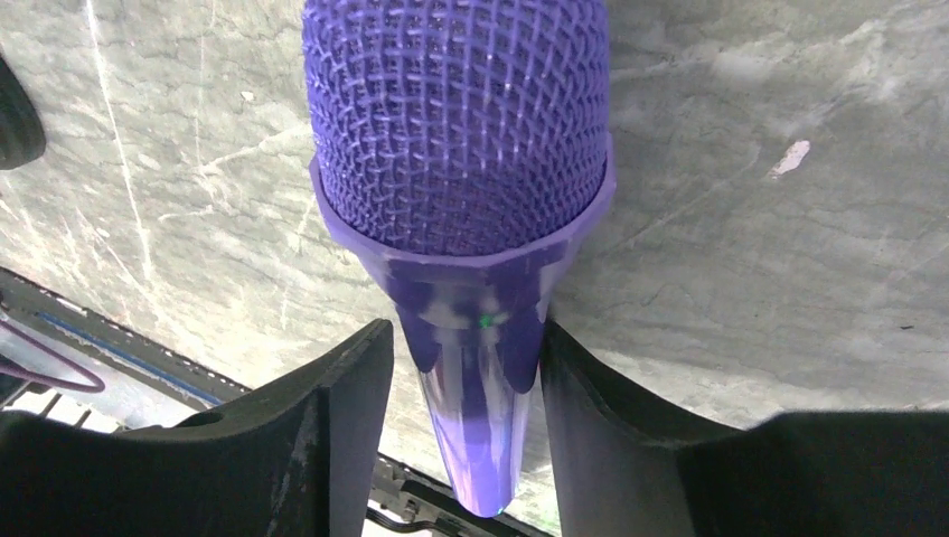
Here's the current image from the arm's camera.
What's the distance between the gripper's fingertips and the purple microphone seen at [462, 172]? Report lengths in m.
About 0.087 metres straight-line.

